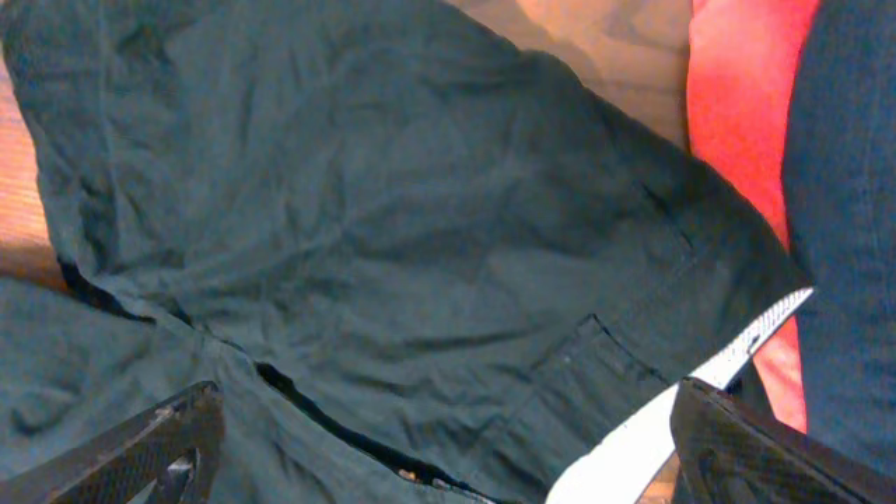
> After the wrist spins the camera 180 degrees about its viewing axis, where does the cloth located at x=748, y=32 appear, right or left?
left
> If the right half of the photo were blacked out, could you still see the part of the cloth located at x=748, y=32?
no
